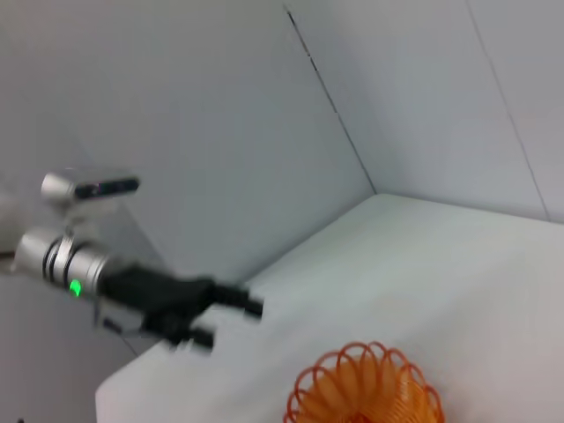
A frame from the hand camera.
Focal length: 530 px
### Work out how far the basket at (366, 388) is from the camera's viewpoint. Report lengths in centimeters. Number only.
50.7

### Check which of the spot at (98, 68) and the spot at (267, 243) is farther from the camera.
spot at (267, 243)

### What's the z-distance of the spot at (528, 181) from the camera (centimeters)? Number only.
64.3

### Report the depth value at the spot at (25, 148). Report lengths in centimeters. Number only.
110.1

